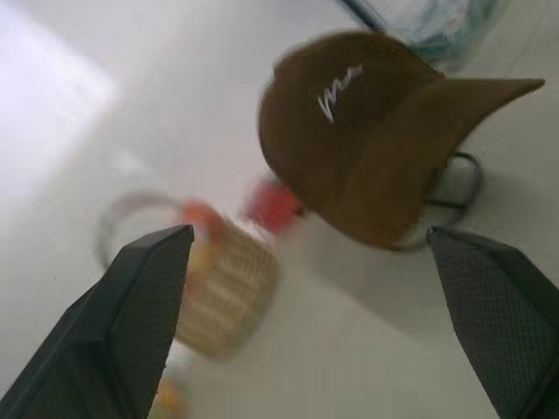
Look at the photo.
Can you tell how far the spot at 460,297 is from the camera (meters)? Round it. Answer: 0.09 metres
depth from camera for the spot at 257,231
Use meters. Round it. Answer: 0.56 metres
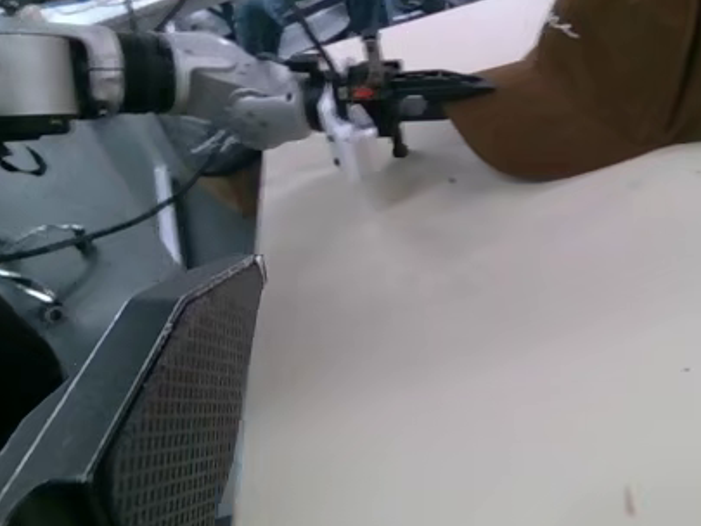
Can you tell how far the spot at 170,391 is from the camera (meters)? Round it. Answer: 0.07 metres
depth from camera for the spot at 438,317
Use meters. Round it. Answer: 0.43 metres
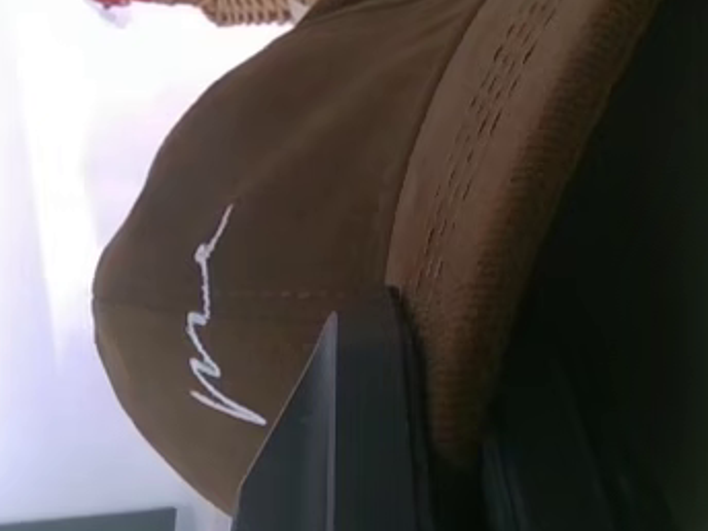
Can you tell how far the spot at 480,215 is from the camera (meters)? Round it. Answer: 0.07 metres
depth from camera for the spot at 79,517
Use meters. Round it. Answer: 0.88 metres
